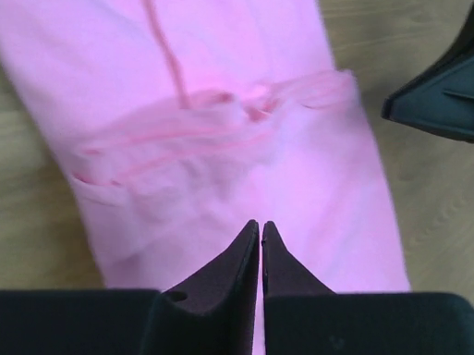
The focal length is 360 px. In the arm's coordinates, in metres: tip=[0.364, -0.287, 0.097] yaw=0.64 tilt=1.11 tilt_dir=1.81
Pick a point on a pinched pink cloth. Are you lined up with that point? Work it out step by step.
Pinched pink cloth: at (195, 112)
Where the gripper would land if it went straight down: (187, 226)
Offset right in the picture ≈ -0.001 m
Offset up in the picture ≈ 0.064 m
Picture right, in the arm's axes = (cos(yaw), sin(yaw)) = (cos(0.64), sin(0.64)) = (0.802, 0.597)
Picture up, in the arm's axes = (-sin(yaw), cos(yaw)) = (-0.597, 0.802)
Move = offset right × picture right + offset up × picture up = -0.001 × (0.802, 0.597) + 0.064 × (-0.597, 0.802) = (-0.039, 0.051) m
Target = tip + move = (0.364, -0.287) + (-0.039, 0.051) = (0.325, -0.236) m
Length of the move = √((-0.039)² + 0.051²) = 0.064 m
Lined up (within 0.02 m)? 0.064 ≥ 0.02, so no
